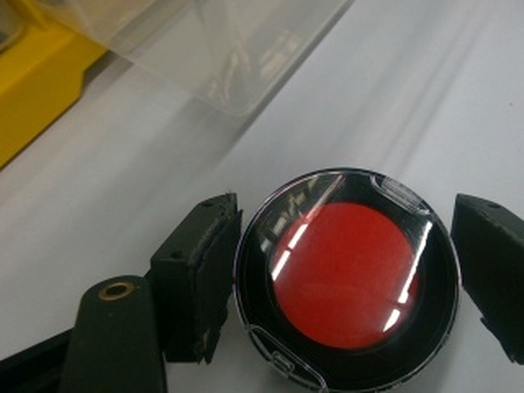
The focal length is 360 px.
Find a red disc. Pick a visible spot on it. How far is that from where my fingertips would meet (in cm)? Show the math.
Where the fingertips would meet: pixel (344, 220), depth ≈ 11.4 cm
Red disc: pixel (344, 262), depth ≈ 8.3 cm
Ahead = object depth − fingertip depth = 8.3 − 11.4 = -3.1 cm
Right of the fingertips ≈ -0.3 cm
Down from the fingertips ≈ 0.8 cm
Straight-line distance = √(ahead² + right² + down²) = √((-3.1)² + (-0.3)² + 0.8²) = 3.2 cm
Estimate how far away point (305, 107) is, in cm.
15.8
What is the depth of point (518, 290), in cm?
7.1
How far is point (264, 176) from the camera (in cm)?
14.3
